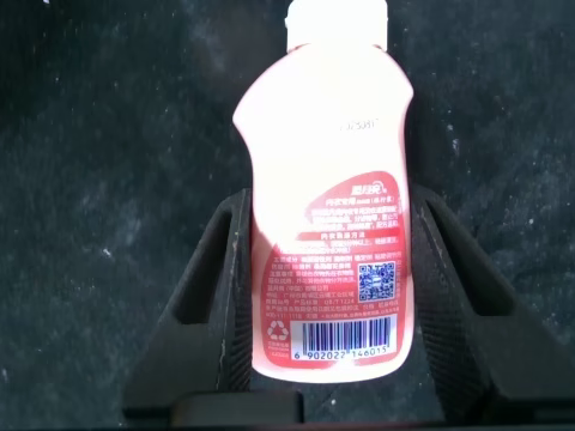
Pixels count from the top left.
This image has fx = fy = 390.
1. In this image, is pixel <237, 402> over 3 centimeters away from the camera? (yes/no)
yes
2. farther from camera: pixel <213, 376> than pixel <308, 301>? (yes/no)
no
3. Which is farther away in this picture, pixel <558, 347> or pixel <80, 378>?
pixel <80, 378>
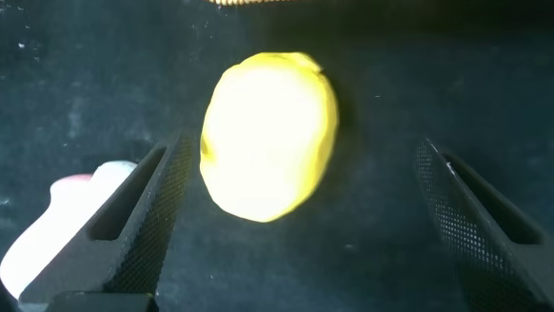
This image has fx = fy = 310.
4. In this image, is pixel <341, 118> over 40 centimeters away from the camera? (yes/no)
no
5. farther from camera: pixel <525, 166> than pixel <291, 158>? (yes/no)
yes
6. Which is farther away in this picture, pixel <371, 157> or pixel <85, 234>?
pixel <371, 157>
